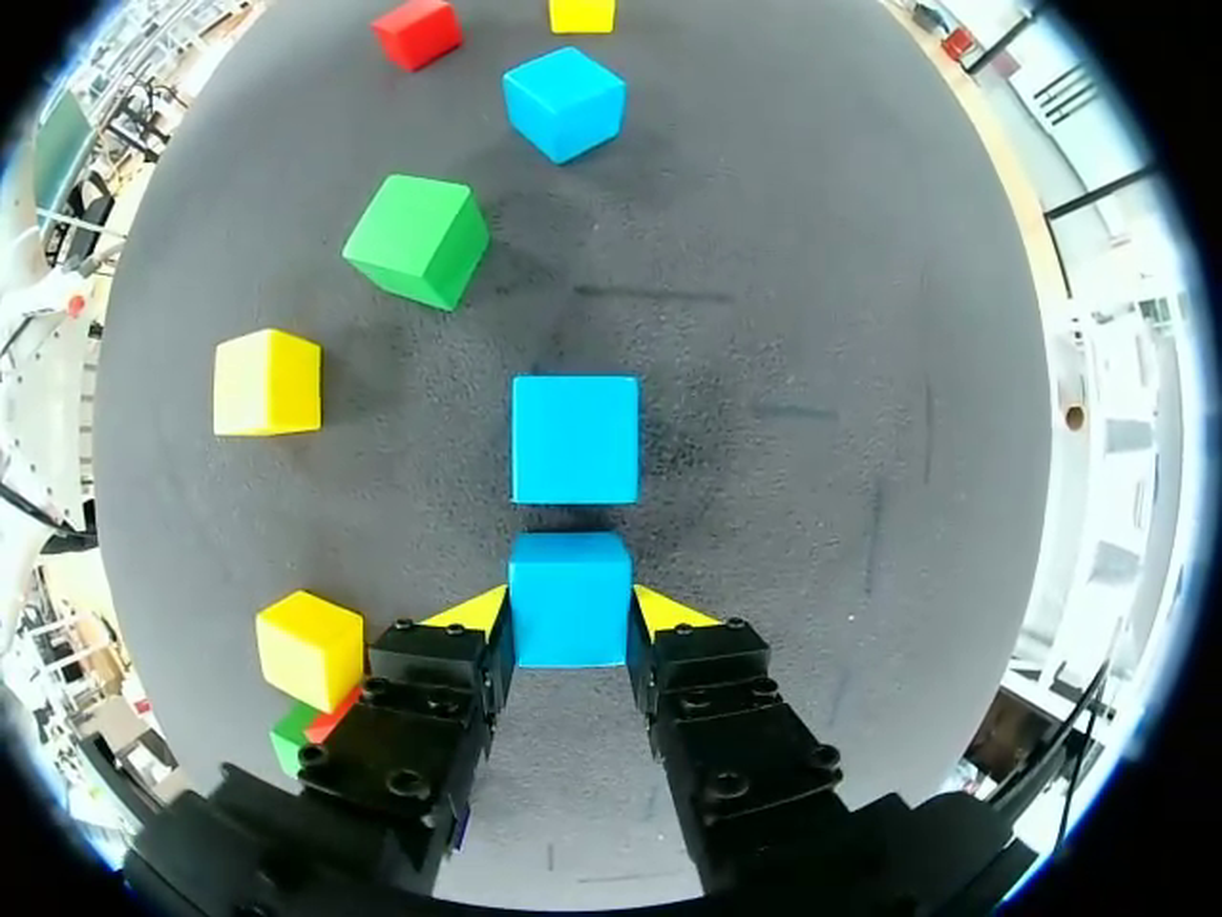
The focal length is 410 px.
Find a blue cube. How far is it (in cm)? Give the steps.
Pixel: (569, 598)
Endpoints: (510, 599), (631, 599)
Size in the image = 631 - 510 = 121 px
Actual size ≈ 2.9 cm
Distance from the camera = focal length × actual size / size in the image = 410 × 2.9 / 121 = 9.8 cm
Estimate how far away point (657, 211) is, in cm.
12.1
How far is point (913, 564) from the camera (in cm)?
12.6
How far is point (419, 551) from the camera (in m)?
0.12
